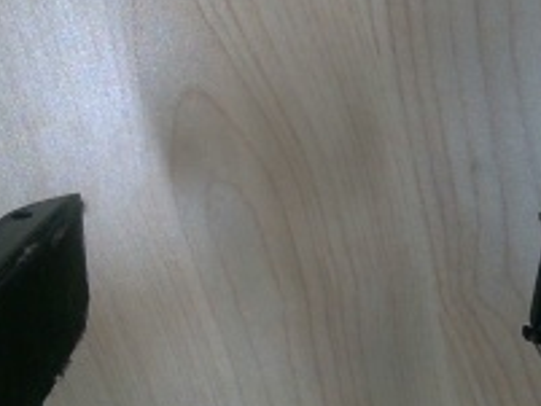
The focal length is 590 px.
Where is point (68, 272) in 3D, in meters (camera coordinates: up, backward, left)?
(-0.011, -0.090, 0.031)

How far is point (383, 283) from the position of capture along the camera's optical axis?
0.15 meters

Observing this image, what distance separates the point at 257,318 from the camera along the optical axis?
0.15 m

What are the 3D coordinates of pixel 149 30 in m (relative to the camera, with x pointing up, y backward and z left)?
(0.039, -0.130, 0.027)

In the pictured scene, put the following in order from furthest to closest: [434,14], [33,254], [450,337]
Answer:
[450,337], [434,14], [33,254]

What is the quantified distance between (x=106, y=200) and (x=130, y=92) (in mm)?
27

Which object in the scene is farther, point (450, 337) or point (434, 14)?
point (450, 337)

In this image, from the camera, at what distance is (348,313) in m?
0.15

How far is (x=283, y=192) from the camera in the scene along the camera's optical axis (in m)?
0.14

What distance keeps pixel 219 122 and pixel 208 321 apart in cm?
5.2

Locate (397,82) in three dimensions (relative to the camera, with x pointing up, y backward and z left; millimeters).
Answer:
(28, -134, -29)

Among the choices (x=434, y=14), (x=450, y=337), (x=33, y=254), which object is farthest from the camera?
(x=450, y=337)

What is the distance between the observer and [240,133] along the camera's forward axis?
13.7 centimetres

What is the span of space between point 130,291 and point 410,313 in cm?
7.2

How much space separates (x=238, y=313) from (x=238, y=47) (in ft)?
0.22

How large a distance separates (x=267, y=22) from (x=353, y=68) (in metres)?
0.02

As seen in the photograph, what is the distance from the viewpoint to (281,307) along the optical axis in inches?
5.90

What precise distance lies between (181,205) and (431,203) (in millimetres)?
61

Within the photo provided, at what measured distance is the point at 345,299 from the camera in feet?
0.49

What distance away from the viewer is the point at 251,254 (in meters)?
0.15

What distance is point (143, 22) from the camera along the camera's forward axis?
130mm

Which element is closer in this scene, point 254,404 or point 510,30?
point 510,30
